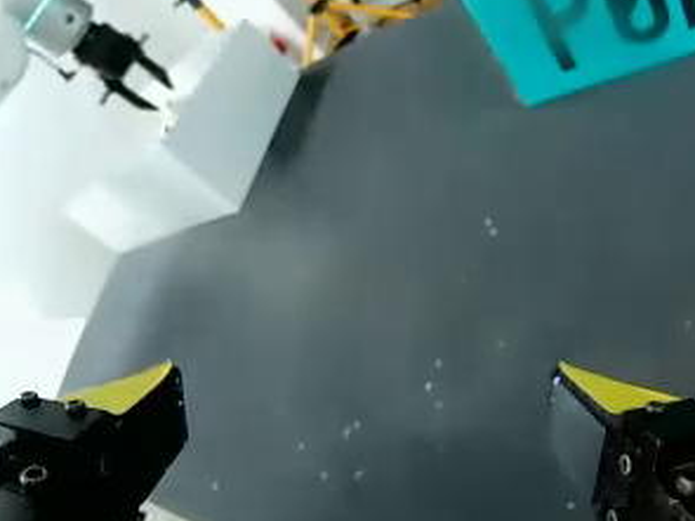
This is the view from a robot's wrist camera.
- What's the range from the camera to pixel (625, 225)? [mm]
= 297
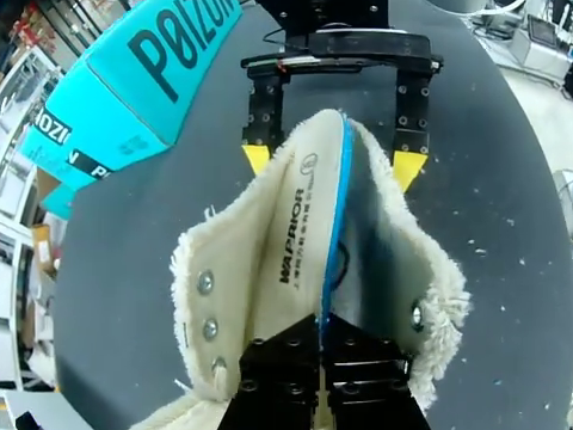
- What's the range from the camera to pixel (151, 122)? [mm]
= 234
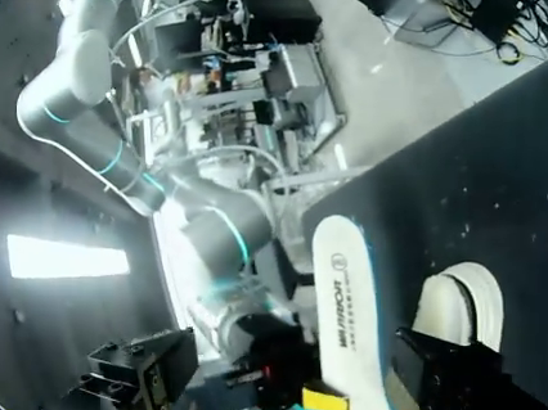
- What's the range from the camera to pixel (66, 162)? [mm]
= 2636
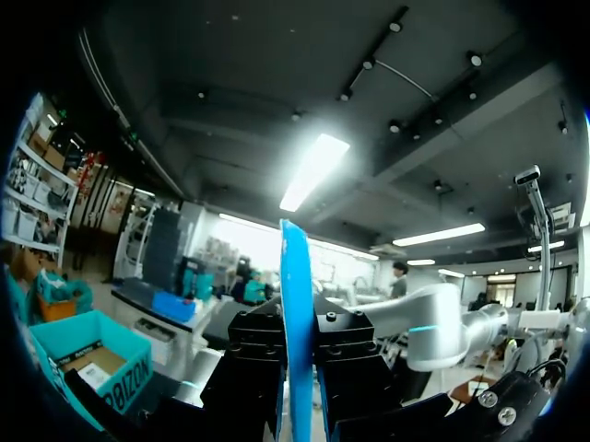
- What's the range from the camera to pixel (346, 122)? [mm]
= 2090
